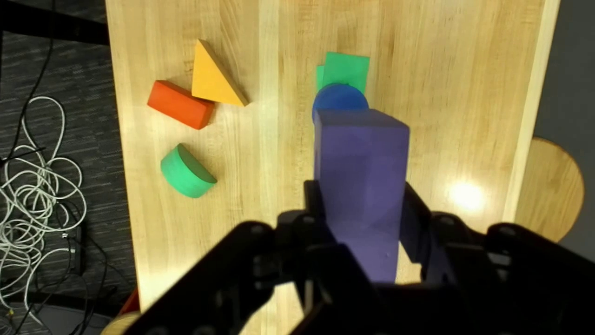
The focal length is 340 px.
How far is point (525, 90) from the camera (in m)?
0.486
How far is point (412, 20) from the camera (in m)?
0.462
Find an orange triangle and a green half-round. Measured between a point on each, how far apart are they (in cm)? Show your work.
Orange triangle: at (211, 79), depth: about 44.6 cm
Green half-round: at (186, 172), depth: about 47.7 cm
Gap across the image: about 13.0 cm
Depth gap = 47.7 - 44.6 = 3.1 cm
Total distance = sqrt(gap across the image^2 + depth gap^2) = sqrt(13.0^2 + 3.1^2) = 13.4 cm
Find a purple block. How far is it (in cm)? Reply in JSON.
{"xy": [365, 158], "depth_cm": 15.5}
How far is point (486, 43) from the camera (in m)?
0.471
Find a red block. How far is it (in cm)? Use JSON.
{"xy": [180, 104], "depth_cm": 45.3}
